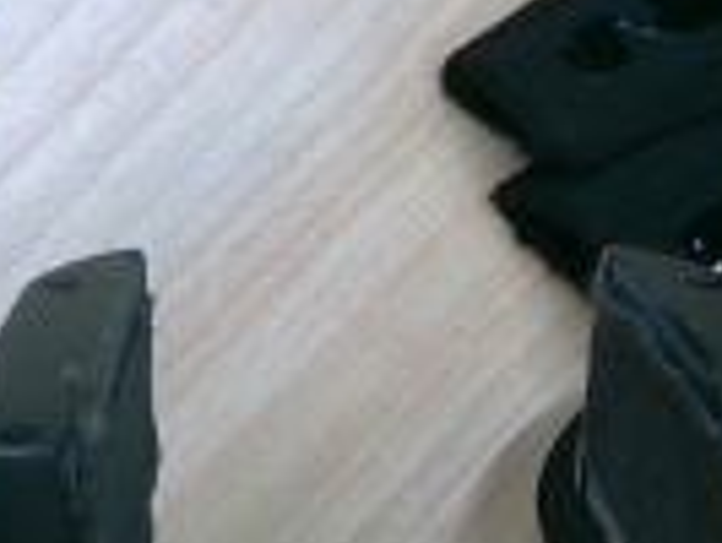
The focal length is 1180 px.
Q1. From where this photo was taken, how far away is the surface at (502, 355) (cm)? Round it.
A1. 16

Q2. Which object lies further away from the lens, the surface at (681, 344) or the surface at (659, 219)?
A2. surface at (659, 219)

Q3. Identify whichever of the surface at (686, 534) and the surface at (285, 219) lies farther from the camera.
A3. surface at (285, 219)

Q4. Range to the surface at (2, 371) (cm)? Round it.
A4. 9

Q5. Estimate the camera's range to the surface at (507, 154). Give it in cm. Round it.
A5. 18

